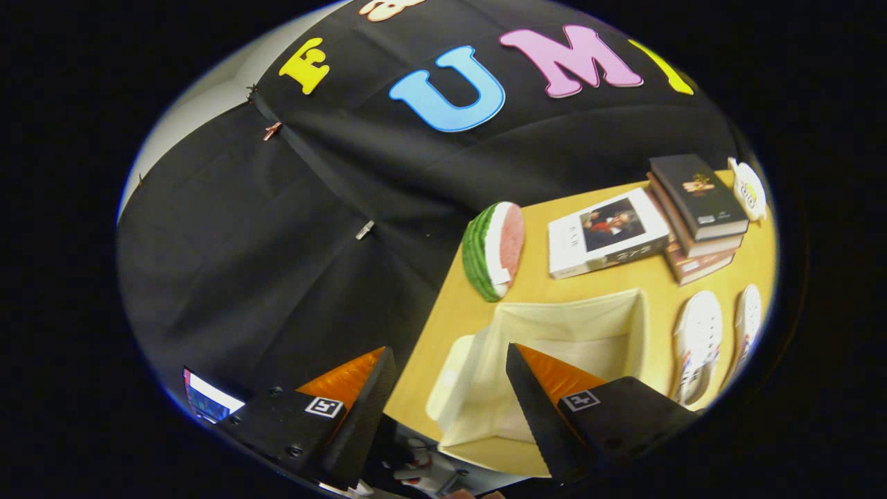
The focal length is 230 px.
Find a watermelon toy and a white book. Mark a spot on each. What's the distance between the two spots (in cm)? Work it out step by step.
Watermelon toy: pixel (494, 233), depth ≈ 52.4 cm
White book: pixel (614, 233), depth ≈ 37.3 cm
Gap across the image ≈ 23.0 cm
Depth gap = 52.4 − 37.3 = 15.1 cm
Total distance = √(gap across the image² + depth gap²) = √(23.0² + 15.1²) = 27.5 cm
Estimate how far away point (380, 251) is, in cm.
102.9
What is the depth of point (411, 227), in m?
1.031
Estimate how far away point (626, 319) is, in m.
0.229
